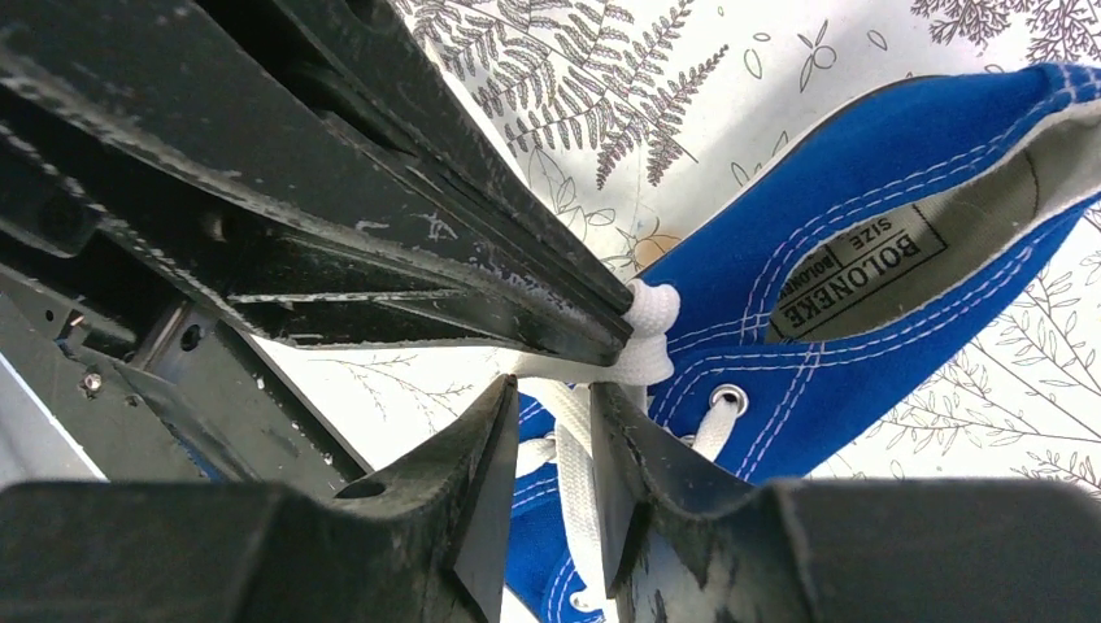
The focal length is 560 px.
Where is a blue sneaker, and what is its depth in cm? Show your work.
Position in the image: (900, 223)
Edge pixels: (788, 145), (964, 345)
Span in pixels = sqrt((964 - 788)^2 + (345 - 145)^2) = 266 px
Real span ≈ 6.8 cm
Distance = focal length * real span / span in pixels = 560 * 6.8 / 266 = 14.3 cm
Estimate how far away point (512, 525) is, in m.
0.182
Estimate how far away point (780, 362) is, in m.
0.138
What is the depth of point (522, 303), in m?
0.107
